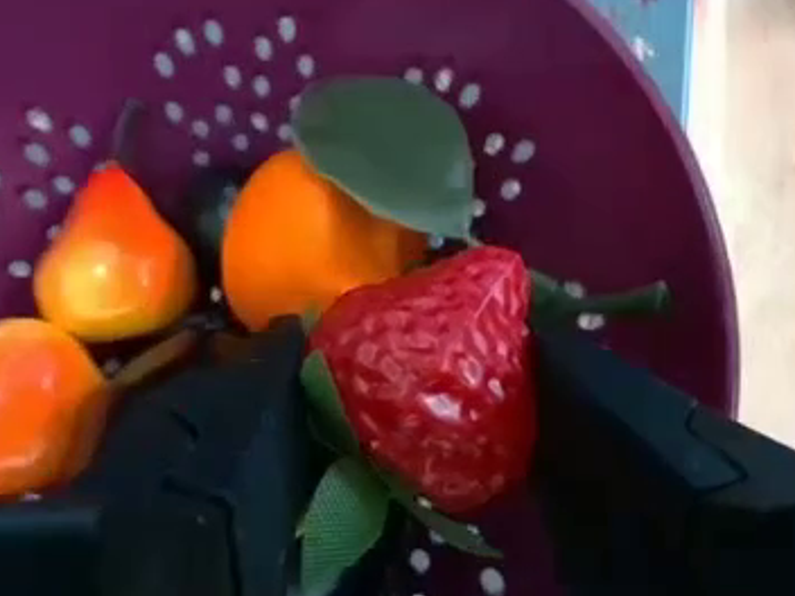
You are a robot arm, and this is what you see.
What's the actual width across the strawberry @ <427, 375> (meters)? I'd estimate 0.025 meters.
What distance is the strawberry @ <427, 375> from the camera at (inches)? It's 3.5 inches away.
